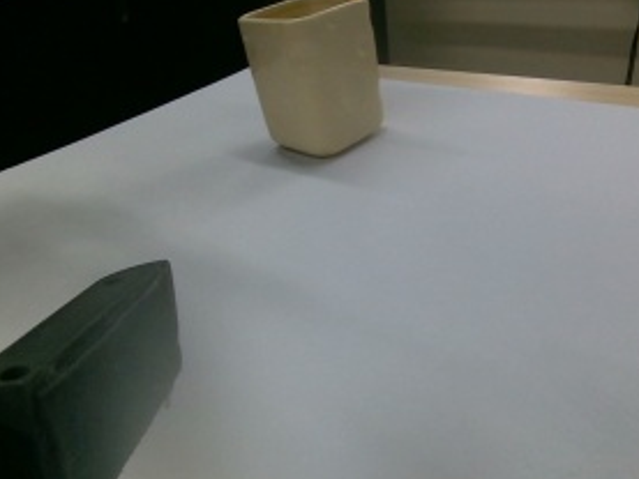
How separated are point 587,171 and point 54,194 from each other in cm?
43.7

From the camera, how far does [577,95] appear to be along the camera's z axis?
18.39 inches

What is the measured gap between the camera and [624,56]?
1.264m

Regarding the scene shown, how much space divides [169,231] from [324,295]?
14.6 cm

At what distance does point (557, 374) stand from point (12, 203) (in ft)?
1.515

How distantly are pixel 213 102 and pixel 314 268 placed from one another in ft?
1.245

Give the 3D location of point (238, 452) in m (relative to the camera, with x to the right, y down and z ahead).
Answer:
(-0.032, 0.086, 0.204)

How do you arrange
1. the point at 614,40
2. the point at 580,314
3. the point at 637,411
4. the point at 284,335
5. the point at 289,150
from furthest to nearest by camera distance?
the point at 614,40
the point at 289,150
the point at 284,335
the point at 580,314
the point at 637,411

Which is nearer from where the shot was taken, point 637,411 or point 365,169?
point 637,411

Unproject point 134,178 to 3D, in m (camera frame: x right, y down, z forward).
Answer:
(-0.161, -0.054, 0.460)

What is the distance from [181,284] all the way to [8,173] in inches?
13.42

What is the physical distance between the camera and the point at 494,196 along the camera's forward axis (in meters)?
0.316

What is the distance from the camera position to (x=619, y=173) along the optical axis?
30.7 centimetres

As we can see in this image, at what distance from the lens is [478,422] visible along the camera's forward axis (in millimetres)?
189

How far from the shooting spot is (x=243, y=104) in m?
0.578

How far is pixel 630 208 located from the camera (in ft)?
0.907

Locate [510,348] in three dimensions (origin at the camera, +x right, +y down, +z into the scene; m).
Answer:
(0.085, 0.048, 0.214)

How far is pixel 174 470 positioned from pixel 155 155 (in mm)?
355

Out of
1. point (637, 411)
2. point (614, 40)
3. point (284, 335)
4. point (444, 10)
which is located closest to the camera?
point (637, 411)

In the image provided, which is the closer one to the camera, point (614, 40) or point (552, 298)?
point (552, 298)

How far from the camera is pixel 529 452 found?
0.174 meters

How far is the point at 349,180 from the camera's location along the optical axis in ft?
1.228

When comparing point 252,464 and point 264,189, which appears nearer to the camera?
point 252,464
